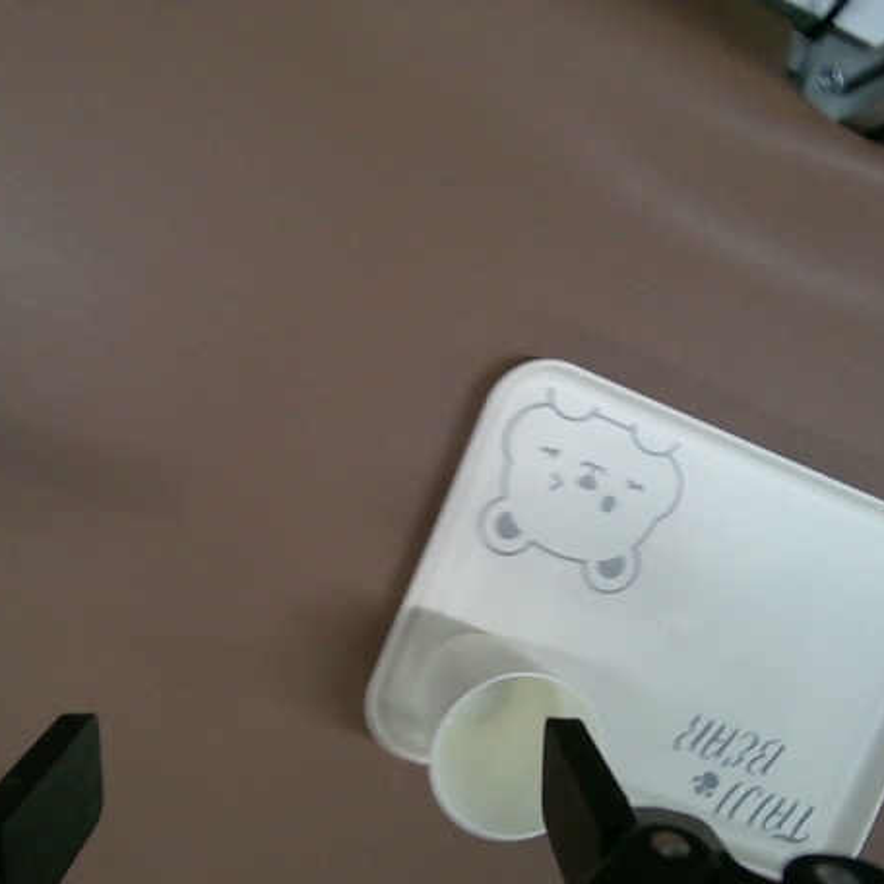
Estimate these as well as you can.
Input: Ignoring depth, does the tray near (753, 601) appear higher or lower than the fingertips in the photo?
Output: higher
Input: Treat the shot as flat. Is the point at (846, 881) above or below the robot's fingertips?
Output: below
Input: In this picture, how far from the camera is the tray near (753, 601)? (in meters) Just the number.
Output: 0.413
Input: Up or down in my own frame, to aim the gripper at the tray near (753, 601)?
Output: down
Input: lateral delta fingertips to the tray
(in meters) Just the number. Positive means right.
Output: 0.223
